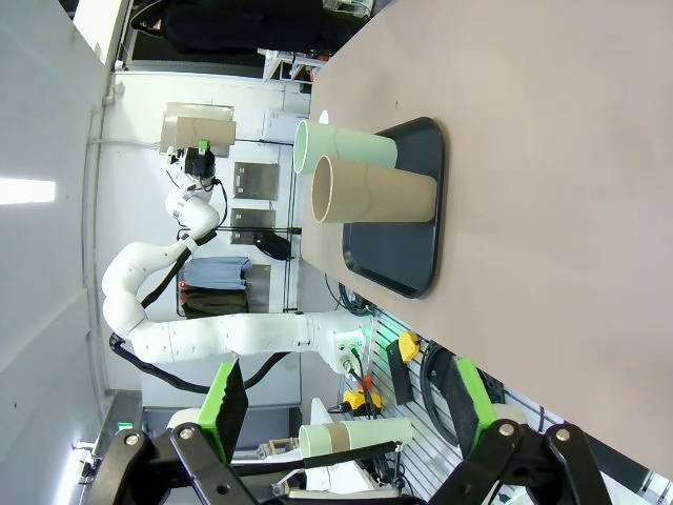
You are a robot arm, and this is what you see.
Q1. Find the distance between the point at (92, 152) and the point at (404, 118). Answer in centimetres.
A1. 410.1

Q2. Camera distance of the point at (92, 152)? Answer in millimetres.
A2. 3418

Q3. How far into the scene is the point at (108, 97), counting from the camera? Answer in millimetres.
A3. 3480

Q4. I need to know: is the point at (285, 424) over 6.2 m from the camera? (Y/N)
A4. N

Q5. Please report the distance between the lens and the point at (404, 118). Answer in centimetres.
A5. 58.7

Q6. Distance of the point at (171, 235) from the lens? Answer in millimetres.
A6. 3942

